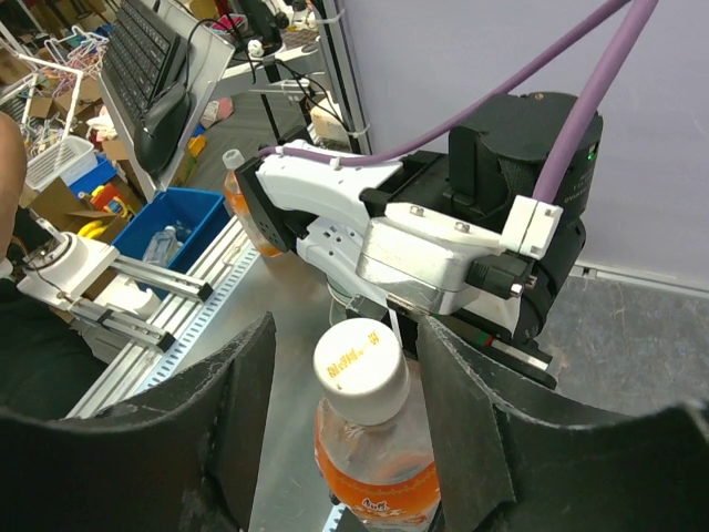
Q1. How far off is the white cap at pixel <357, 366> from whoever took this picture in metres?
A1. 0.14

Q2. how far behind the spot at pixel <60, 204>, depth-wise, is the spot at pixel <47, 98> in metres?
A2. 0.67

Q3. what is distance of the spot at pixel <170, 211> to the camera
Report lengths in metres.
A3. 1.70

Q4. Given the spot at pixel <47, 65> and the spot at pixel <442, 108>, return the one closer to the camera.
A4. spot at pixel <442, 108>

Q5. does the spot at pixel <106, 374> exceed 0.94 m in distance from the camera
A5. No

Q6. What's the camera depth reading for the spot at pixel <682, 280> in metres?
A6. 0.63

